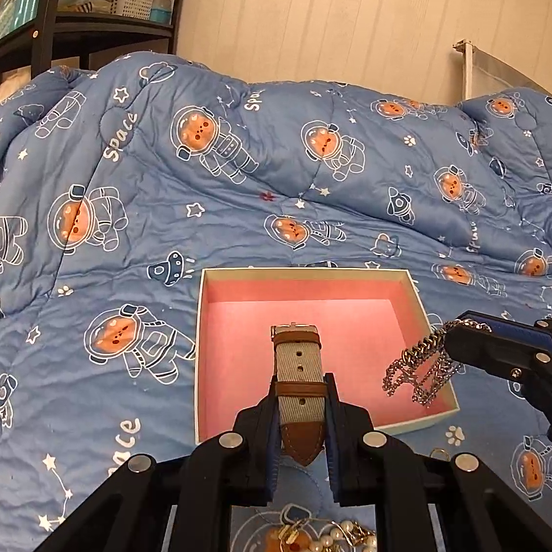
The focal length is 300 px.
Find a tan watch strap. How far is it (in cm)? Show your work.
Location: (301, 389)
Endpoints: (276, 395), (326, 392)
Size in pixels = sqrt((326 - 276)^2 + (395 - 392)^2) = 50 px
True size: about 1.7 cm
Distance from the camera = focal length * true size / size in pixels = 300 * 1.7 / 50 = 10.2 cm
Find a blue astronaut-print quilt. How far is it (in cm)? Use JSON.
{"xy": [80, 212], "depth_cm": 27.0}
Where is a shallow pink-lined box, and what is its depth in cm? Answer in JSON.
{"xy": [366, 314], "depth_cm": 31.1}
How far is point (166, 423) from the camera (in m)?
0.208
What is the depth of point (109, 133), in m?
0.262
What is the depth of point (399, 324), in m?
0.307
